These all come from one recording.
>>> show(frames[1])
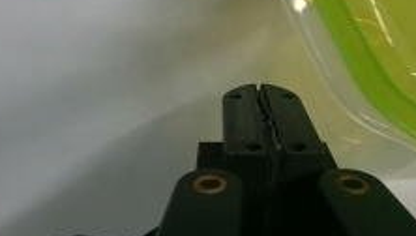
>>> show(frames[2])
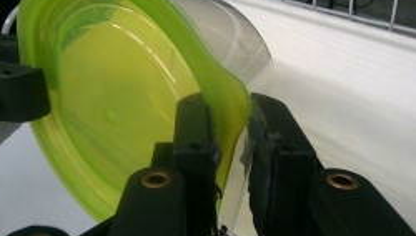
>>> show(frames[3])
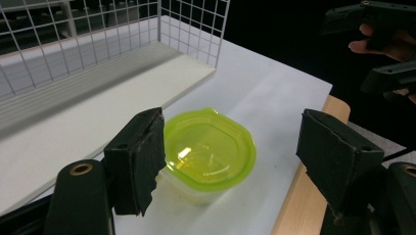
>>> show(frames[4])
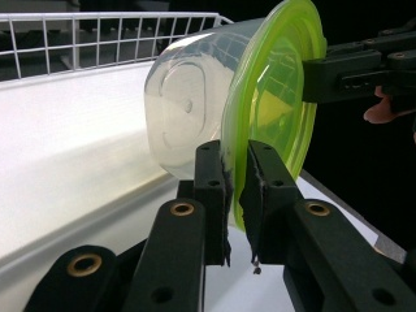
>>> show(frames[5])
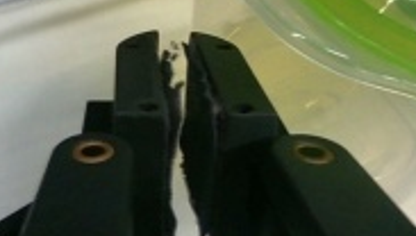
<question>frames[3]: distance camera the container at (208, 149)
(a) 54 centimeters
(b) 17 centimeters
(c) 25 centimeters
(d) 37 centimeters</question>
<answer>(c)</answer>
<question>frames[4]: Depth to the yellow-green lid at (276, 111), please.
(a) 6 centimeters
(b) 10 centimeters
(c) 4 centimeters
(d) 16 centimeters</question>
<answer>(d)</answer>
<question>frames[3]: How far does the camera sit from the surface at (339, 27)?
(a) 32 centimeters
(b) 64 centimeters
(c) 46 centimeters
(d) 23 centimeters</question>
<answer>(d)</answer>
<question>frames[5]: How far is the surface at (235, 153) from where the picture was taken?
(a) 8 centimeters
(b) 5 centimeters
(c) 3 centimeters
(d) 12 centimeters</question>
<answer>(a)</answer>
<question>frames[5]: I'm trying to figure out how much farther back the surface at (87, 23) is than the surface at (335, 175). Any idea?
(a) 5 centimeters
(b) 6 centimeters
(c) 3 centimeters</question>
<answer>(b)</answer>
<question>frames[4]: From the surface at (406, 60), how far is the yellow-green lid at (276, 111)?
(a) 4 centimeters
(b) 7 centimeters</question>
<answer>(b)</answer>
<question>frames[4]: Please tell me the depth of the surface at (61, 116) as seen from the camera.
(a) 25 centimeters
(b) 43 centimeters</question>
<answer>(a)</answer>
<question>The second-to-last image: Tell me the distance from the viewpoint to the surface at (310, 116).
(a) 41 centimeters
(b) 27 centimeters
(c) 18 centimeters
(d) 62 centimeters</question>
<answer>(c)</answer>
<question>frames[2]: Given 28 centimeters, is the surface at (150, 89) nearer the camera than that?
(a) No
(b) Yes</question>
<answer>(b)</answer>
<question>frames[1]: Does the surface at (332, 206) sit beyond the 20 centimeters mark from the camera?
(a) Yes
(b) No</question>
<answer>(b)</answer>
